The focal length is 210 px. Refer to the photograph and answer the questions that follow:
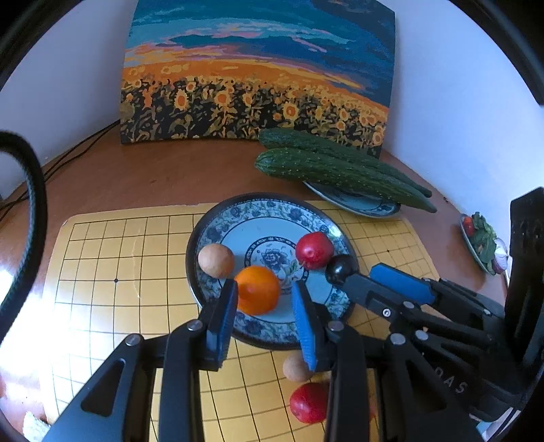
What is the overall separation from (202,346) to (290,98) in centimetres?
34.3

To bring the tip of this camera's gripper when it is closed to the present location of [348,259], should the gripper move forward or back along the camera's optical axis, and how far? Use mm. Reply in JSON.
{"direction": "forward", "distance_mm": 29}

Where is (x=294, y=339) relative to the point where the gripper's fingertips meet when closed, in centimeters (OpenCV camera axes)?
(2.2, 4.1, 0.1)

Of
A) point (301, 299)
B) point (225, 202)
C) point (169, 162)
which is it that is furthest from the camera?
point (169, 162)

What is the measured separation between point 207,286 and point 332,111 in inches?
13.43

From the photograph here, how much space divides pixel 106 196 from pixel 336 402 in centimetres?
27.4

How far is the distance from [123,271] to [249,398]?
0.14 metres

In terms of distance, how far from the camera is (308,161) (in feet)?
0.67

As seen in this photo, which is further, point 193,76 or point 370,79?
point 370,79

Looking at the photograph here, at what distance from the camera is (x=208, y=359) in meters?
0.07

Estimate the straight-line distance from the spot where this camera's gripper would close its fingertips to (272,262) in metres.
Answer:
0.05

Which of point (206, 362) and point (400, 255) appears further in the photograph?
point (400, 255)

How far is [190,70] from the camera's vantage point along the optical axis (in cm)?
22.6

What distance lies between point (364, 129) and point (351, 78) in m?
0.10

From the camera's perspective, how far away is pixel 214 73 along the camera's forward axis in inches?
9.37

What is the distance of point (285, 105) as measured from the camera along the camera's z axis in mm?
289

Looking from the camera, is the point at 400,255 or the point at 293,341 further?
the point at 400,255

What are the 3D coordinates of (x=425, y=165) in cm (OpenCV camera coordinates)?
(41.4, -17.0, 39.1)

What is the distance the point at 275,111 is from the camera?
292 millimetres

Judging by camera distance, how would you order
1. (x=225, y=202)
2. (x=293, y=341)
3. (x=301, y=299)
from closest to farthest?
1. (x=301, y=299)
2. (x=293, y=341)
3. (x=225, y=202)

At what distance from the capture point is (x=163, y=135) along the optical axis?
0.890 feet

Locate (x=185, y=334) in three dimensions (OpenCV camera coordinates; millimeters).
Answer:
(-31, 41, 72)

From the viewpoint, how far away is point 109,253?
0.497ft

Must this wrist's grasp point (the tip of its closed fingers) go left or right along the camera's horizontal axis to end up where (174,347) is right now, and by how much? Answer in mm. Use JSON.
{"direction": "left", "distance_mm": 33}

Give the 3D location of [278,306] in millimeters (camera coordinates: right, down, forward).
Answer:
(12, 57, 153)

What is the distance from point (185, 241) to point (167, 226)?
2.6 centimetres

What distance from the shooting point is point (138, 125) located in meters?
0.25
